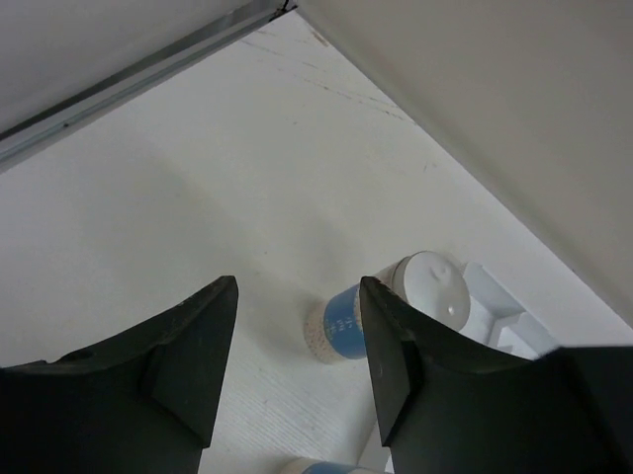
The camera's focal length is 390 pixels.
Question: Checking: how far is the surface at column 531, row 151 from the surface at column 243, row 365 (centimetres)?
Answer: ~48.7 centimetres

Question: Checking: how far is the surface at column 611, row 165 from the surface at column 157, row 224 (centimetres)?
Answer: ~56.0 centimetres

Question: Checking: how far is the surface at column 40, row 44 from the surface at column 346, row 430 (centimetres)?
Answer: ~43.1 centimetres

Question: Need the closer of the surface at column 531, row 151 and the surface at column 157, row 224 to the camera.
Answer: the surface at column 157, row 224

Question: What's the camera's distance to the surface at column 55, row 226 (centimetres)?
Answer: ~30.7 centimetres

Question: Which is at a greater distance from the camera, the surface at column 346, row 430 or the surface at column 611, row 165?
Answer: the surface at column 611, row 165

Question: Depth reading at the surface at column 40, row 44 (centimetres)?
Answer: ~32.9 centimetres

